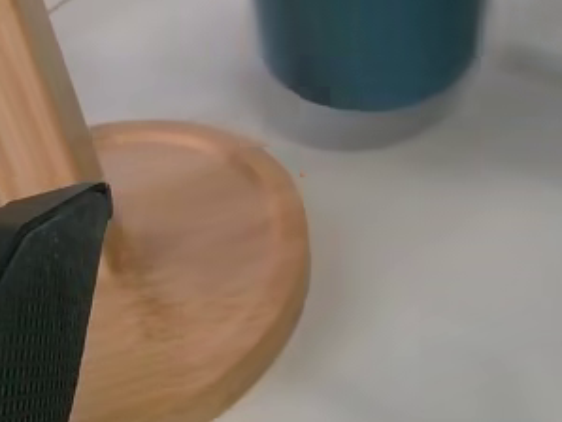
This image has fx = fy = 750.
How far is pixel (332, 421) from me, looking through this camera, in m?
0.185 metres

Camera distance of pixel (63, 385), in m?
0.087 metres

Which is the more faraway one, pixel (557, 32) or pixel (419, 198)?
Pixel (557, 32)

For this image, determine the depth of pixel (400, 279). Answer in m.
0.214 metres

Pixel (419, 232) and pixel (438, 364): which one is nearer to the camera?
Pixel (438, 364)

